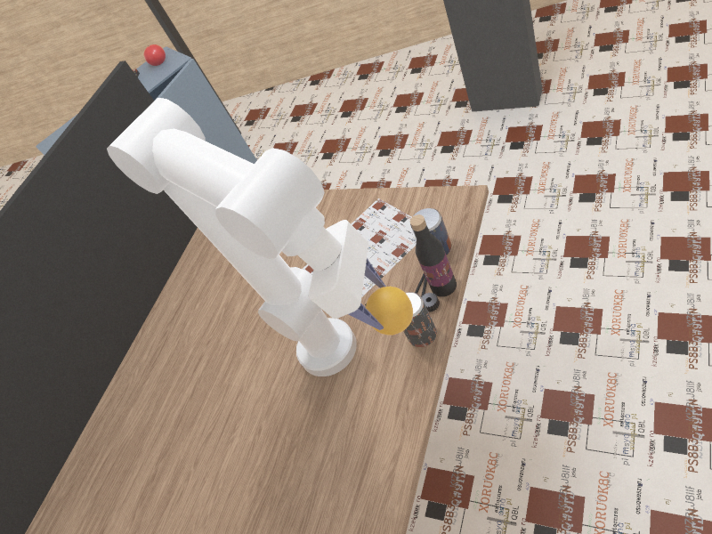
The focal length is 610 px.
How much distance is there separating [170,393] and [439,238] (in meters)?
0.752

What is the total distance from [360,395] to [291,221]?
59.2cm

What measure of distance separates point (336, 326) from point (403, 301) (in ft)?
1.446

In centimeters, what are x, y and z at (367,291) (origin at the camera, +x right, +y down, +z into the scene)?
(2.7, 5.9, 146.6)

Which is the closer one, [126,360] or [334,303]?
[334,303]

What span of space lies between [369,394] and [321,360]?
135mm

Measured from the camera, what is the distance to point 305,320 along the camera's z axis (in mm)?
1217

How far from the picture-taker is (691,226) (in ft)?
7.294

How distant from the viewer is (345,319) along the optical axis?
1.435 m

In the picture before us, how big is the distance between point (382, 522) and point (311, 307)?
426 mm

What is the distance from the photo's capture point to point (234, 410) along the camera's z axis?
4.546 ft

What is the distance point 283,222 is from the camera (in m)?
0.807

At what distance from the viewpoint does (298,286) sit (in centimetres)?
121.1

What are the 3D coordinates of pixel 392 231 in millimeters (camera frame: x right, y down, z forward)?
(95, -90, 1558)

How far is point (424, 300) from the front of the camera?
4.475 ft

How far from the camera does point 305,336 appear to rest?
128.1 cm

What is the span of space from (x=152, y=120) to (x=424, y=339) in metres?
0.692

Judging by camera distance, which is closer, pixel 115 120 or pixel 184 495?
pixel 184 495

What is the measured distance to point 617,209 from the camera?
7.820 feet

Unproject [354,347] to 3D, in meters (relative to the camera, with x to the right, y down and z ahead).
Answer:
(-0.003, 0.181, 1.362)

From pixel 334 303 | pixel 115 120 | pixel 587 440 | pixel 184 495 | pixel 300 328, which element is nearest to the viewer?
pixel 334 303

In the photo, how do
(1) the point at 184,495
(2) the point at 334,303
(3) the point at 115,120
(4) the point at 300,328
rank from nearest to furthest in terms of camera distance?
(2) the point at 334,303 → (4) the point at 300,328 → (1) the point at 184,495 → (3) the point at 115,120

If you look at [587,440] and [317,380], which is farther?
[587,440]
